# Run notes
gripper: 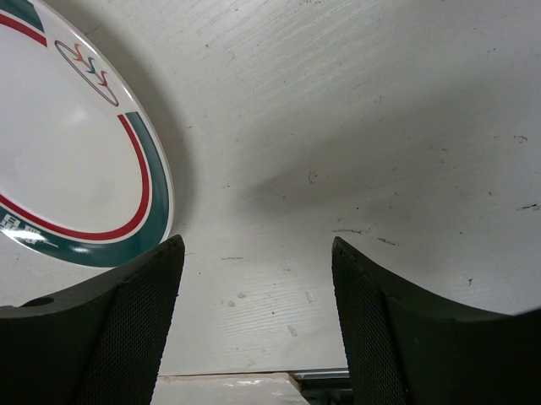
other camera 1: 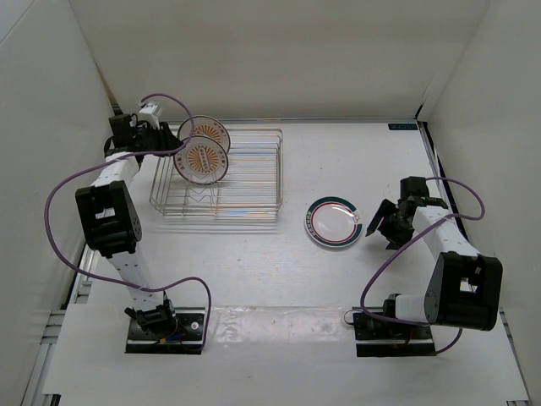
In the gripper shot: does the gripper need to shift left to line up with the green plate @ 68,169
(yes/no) yes
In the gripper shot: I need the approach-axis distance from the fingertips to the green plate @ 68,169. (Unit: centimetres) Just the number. 6.2
